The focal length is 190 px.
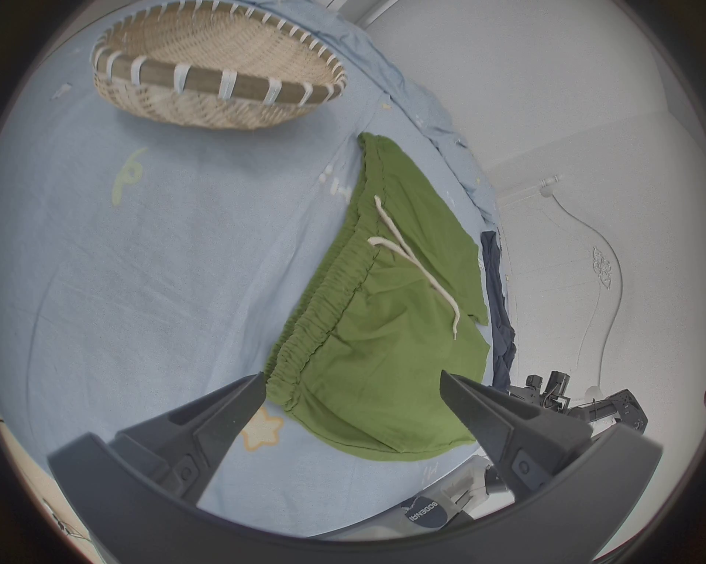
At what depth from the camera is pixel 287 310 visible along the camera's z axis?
5.71 inches

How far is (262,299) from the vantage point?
0.13 metres

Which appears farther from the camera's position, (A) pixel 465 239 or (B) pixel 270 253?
(A) pixel 465 239

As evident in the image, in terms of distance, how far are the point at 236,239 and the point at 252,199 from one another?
3.9cm

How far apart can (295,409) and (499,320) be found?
2.364 feet

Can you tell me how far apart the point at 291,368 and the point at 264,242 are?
0.10 metres

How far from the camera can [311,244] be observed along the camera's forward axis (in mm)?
170

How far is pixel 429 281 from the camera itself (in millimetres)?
214

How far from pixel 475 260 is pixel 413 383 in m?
0.48

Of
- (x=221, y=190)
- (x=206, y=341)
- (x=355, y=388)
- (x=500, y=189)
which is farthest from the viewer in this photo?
(x=500, y=189)

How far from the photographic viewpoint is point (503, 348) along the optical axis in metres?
0.51

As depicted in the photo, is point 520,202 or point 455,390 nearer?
point 455,390

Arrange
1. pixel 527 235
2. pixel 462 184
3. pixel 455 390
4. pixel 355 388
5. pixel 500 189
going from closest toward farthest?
1. pixel 455 390
2. pixel 355 388
3. pixel 462 184
4. pixel 527 235
5. pixel 500 189

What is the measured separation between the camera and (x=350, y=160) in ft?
0.75

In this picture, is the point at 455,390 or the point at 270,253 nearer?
the point at 455,390

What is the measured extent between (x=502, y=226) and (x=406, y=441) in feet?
4.54

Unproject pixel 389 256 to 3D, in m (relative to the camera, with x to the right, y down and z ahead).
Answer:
(0.038, -0.027, 0.199)

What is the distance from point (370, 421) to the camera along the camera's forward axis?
158mm

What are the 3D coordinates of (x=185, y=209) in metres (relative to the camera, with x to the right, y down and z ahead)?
(-0.121, -0.053, 0.105)

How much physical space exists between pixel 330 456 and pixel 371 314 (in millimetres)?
140

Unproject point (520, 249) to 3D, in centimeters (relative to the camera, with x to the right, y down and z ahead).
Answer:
(98.8, -19.4, 89.8)

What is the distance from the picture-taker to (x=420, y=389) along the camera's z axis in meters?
0.20

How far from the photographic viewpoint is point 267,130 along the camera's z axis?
157 mm
